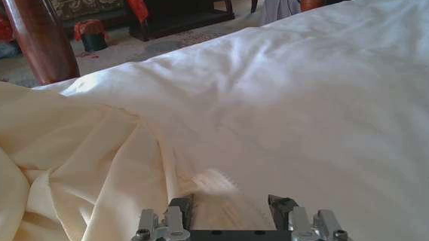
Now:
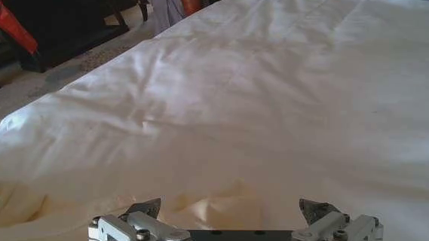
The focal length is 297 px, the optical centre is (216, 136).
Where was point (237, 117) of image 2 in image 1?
[358, 162]
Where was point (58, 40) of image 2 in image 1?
[167, 14]
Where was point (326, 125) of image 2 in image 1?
out of view
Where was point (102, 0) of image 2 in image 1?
out of view
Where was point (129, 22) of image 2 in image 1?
[236, 10]
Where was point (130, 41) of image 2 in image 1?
[233, 28]
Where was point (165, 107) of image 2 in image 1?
[255, 115]
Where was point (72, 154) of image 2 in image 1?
hidden
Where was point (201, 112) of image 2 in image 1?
[303, 138]
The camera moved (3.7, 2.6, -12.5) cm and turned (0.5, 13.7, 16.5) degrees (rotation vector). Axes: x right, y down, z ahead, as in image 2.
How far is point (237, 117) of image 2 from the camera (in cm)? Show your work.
Same point in image 1: (358, 162)
Lens distortion: small
Without the rotation = (358, 162) rotated by (-0.5, -13.7, -16.5) degrees = (281, 134)
Disparity in x = 281 - 237 = 44 px
Pixels from centre = 281 - 216 = 65 px
Depth = (focal length × move right - pixels from centre × move ahead) / disparity = (297 × 3.7 - 65 × (-12.5)) / 44 = (1098.9 - (-812.5)) / 44 = 1911.4 / 44 = 43.4 cm
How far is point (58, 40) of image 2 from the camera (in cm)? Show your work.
Same point in image 1: (167, 14)
Lens distortion: small
Without the rotation = (167, 14) rotated by (-0.5, -13.7, -16.5) degrees = (54, 38)
Disparity in x = 54 - 58 = -4 px, too small to triangulate
Depth by eye ≈ 311.1 cm
